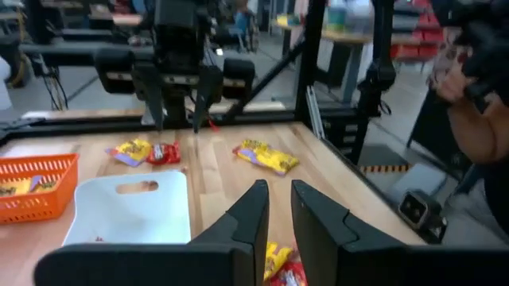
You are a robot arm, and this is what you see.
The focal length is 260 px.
Say the white bin located at <141, 218> is blown rightward. Does it drift toward the middle or the edge of the image? the middle
To slide the orange bin located at <30, 206> away from the centre of the photo, which side of it should you push on, right or left? right
